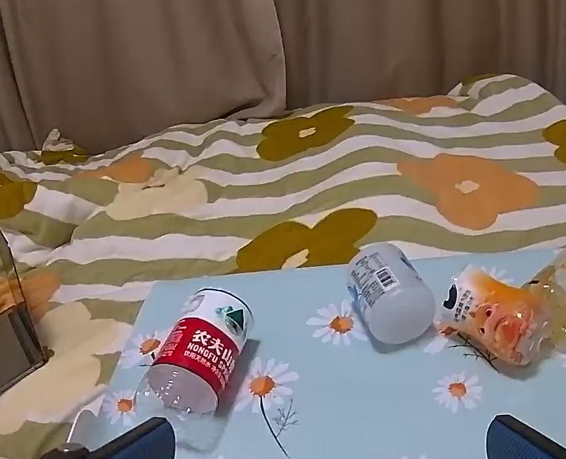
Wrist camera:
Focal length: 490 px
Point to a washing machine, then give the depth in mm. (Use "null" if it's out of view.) null
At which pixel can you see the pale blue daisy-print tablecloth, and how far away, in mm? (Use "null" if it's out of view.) (340, 433), 343 mm
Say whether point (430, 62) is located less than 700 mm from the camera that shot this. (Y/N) N.
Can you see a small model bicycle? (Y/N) N.
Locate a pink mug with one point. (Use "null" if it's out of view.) null
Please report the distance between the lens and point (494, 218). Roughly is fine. 873 mm.
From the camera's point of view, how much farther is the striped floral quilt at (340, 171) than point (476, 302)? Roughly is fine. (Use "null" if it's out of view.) 673 mm.
